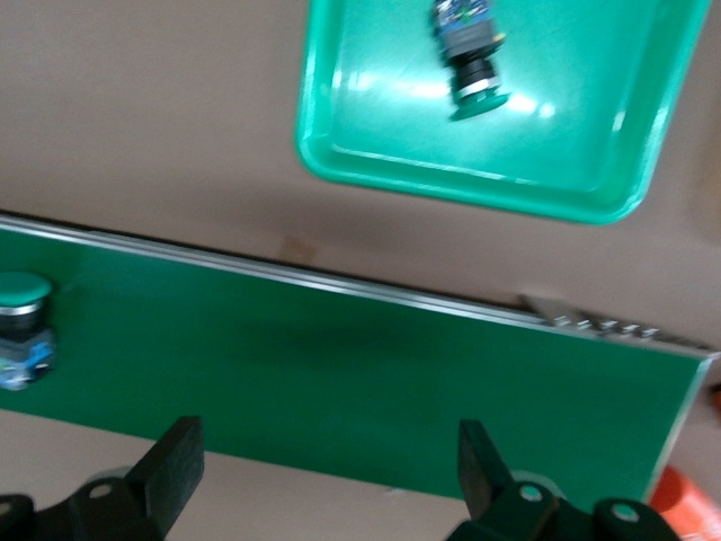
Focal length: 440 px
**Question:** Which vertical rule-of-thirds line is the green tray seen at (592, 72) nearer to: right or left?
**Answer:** Right.

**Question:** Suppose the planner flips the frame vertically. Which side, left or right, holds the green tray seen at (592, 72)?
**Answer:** Right.

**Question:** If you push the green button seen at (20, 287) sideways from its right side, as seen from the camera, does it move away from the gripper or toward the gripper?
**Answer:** Away from the gripper.

